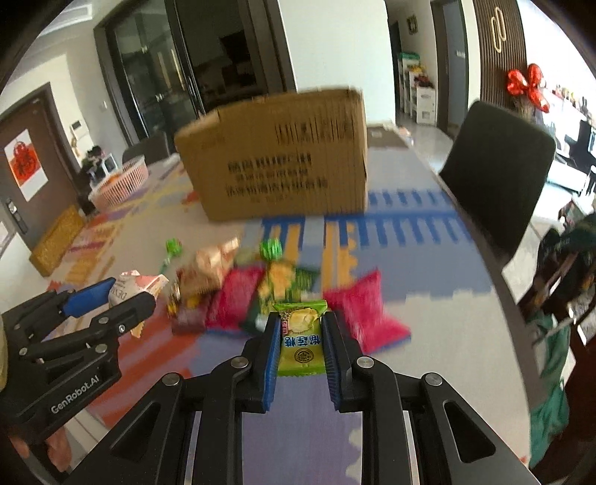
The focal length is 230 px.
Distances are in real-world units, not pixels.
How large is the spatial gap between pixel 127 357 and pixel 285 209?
28.3 cm

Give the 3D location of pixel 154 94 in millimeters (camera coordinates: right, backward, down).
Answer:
(-1204, -1228, -1328)

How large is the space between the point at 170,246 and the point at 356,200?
26.4 cm

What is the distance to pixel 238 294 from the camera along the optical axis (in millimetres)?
221

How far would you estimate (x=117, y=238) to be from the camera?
0.395 meters

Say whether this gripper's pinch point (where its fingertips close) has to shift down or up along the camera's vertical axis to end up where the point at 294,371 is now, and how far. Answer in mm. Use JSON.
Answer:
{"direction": "down", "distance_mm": 21}

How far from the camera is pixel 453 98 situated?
7.048 ft

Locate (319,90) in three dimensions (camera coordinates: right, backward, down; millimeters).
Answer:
(27, -290, -259)

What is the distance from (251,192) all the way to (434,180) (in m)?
0.301

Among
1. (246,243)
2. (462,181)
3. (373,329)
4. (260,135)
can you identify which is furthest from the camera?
(462,181)

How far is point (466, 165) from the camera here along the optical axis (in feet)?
1.865

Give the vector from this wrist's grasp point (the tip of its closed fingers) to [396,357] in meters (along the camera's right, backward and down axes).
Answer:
(0.079, -0.039, 0.048)

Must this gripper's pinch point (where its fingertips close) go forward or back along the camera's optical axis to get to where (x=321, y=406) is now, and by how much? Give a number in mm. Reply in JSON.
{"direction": "forward", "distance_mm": 23}

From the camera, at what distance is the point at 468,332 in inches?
6.44

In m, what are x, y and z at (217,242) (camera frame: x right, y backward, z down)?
(-0.118, -0.309, -0.020)

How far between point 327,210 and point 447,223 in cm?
16.4

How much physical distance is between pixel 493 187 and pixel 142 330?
2.768 ft

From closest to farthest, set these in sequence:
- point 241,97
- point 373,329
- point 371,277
point 373,329, point 371,277, point 241,97

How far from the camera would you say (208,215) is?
1.068ft

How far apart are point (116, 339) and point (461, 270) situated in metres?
0.305

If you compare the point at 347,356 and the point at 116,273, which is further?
the point at 116,273

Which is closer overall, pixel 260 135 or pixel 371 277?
pixel 371 277

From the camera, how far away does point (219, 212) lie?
0.318 metres

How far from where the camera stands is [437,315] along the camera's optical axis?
0.184 m

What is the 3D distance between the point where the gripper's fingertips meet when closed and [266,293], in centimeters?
8.8

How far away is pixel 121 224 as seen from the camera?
43.6 centimetres

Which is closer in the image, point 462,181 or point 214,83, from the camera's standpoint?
point 462,181
